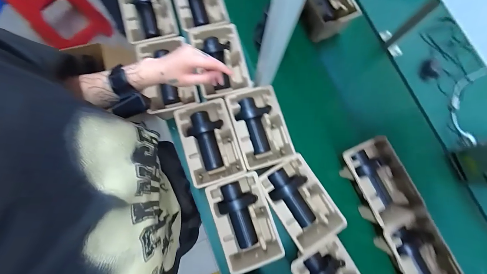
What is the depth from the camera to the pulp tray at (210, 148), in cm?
63.6
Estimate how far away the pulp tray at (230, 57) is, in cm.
66.6
